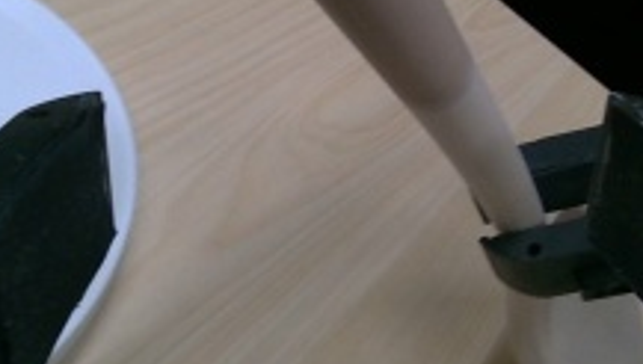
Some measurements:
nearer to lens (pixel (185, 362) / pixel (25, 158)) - Pixel (25, 158)
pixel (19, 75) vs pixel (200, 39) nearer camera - Pixel (19, 75)
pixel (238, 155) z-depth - 27.9 centimeters
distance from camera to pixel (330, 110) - 31.7 centimeters
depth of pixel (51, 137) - 8.6 centimeters
